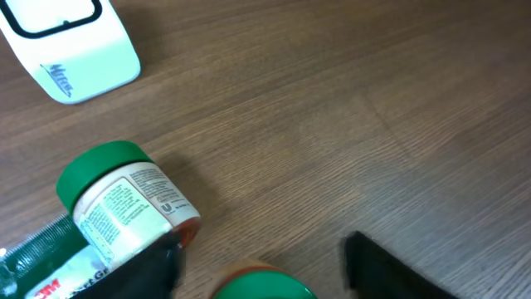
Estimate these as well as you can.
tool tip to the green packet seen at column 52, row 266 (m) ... 0.19
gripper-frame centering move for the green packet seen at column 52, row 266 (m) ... left by 0.16, then down by 0.09
